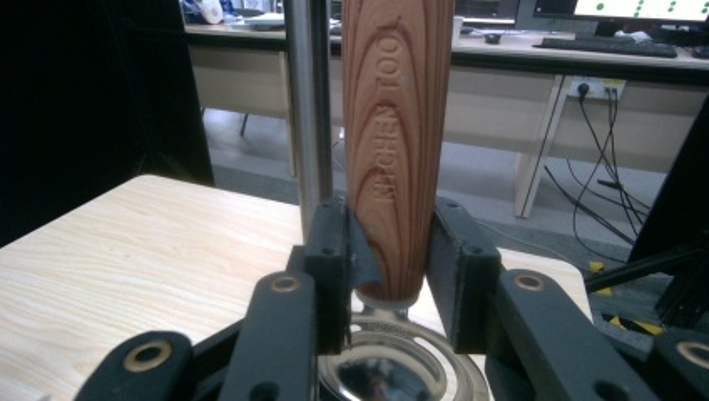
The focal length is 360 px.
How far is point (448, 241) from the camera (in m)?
0.083
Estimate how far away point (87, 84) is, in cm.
106.9
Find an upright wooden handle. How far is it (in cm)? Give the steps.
Pixel: (398, 126)
Opposite edges: (345, 151), (439, 154)
Size in pixels = √((439 − 345)² + (154 − 151)²) = 94 px
Actual size ≈ 2.3 cm
Depth = focal length × actual size ÷ size in pixels = 360 × 2.3 ÷ 94 = 8.8 cm
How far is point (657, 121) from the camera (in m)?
1.373
